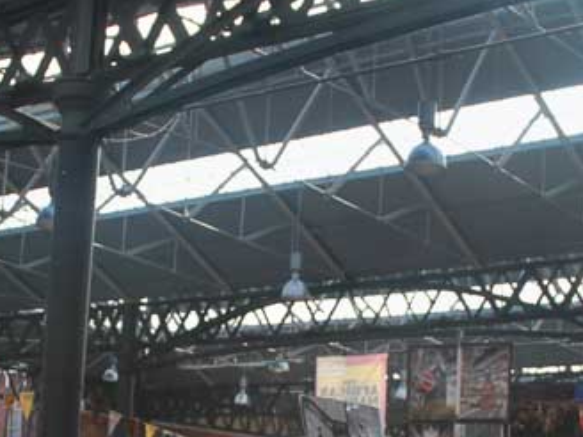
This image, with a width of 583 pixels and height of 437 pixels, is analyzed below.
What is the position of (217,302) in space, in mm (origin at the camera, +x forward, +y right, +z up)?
(28271, -1638, -1875)

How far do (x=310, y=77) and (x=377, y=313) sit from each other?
1050 centimetres

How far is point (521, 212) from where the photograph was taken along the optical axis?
2205cm

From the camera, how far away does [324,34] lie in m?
13.1

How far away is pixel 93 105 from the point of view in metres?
13.6

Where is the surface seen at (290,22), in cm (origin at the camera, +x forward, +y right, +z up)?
(1248, -1, 188)

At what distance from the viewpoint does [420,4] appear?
38.2 ft

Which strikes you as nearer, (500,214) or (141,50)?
(141,50)

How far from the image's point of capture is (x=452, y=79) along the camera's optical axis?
19368 mm

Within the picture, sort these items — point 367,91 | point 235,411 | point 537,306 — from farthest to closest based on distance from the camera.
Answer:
point 235,411 > point 537,306 > point 367,91

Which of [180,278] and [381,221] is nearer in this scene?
[381,221]

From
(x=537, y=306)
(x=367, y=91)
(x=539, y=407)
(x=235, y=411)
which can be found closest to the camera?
(x=539, y=407)

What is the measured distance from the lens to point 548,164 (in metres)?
20.9

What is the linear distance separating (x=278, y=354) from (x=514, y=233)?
14522 mm

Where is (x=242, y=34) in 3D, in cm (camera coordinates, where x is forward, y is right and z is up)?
(1262, -48, 178)

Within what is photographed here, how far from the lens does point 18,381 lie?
40.5m

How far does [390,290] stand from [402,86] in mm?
6399

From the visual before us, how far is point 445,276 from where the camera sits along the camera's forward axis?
24.3m

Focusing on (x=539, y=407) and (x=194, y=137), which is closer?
(x=539, y=407)

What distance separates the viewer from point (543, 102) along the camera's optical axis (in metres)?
19.2

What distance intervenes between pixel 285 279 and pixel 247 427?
15.8 metres

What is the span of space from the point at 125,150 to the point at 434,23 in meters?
12.1

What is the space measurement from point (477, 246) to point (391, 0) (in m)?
12.0
